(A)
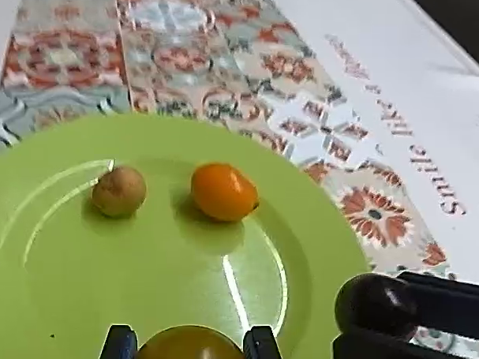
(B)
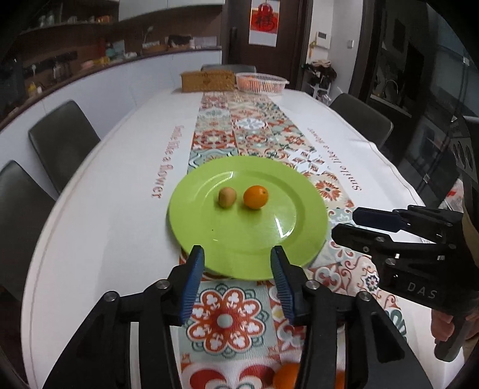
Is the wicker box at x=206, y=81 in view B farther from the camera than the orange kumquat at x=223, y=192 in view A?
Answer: Yes.
